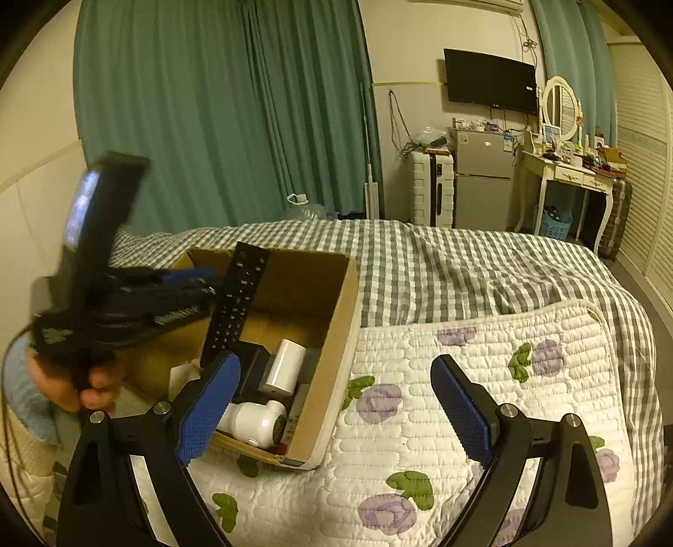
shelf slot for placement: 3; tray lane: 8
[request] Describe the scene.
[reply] This is a bedroom seen from above a bed, where an open cardboard container holds several black and white items. A hand on the left holds a black handheld gripper device. Green curtains, a suitcase, a small fridge and a white dressing table stand in the background.
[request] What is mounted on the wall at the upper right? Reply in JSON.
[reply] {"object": "flat-screen TV"}
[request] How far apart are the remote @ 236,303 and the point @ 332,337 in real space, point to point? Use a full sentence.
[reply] The straight-line distance between the remote @ 236,303 and the point @ 332,337 is 122 mm.
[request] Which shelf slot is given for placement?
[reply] The shelf slot for placement is 3.
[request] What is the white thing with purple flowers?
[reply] It is a quilted cover spread on the bed.
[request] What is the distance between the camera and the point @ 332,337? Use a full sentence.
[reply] The point @ 332,337 appears at a camera distance of 186 mm.
